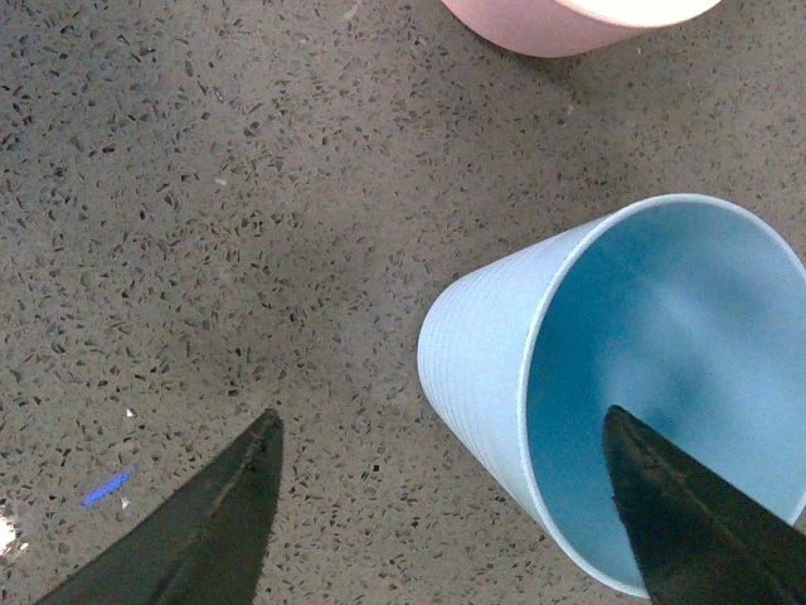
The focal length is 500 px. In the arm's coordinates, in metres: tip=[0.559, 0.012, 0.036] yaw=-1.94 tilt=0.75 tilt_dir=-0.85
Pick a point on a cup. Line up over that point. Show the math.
Cup: at (661, 309)
Where the gripper would land: (442, 420)
Error right in the image ≈ 0.067 m
Error up in the image ≈ 0.027 m
Image right, in the arm's axes = (cos(yaw), sin(yaw)) = (cos(-1.94), sin(-1.94)) = (-0.361, -0.933)
Image up, in the arm's axes = (-sin(yaw), cos(yaw)) = (0.933, -0.361)
Move = error right × image right + error up × image up = 0.067 × (-0.361, -0.933) + 0.027 × (0.933, -0.361) = (0.001, -0.072) m
Target = tip + move = (0.559, 0.012) + (0.001, -0.072) = (0.560, -0.060) m
Distance to move = √(0.001² + (-0.072)²) = 0.072 m
Already lined up (within 0.02 m)? 0.072 ≥ 0.02, so no
